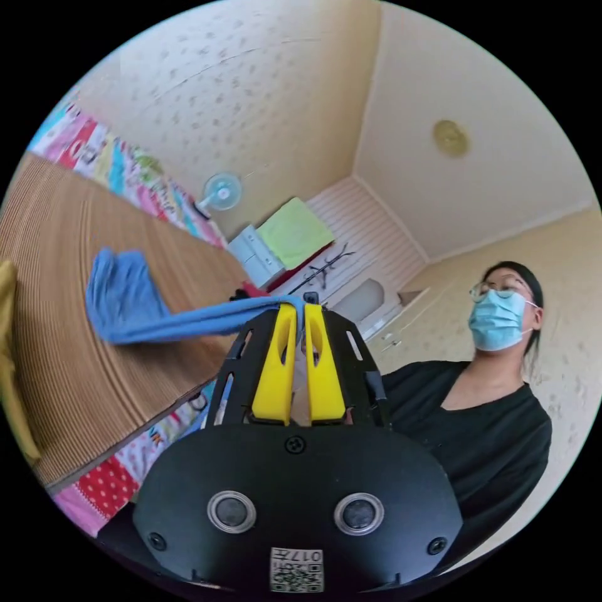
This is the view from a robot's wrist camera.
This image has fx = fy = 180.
Along the camera's viewing axis, the spot at pixel 389,216 is 2.89 m out.
The depth of the spot at pixel 268,278 is 2.67 m.
As for the spot at pixel 298,247 and the spot at pixel 271,150, the farther away is the spot at pixel 298,247.
The camera sees the spot at pixel 362,245 at a depth of 2.95 m.
The distance from the camera to the spot at pixel 271,219 is 2.76 m.
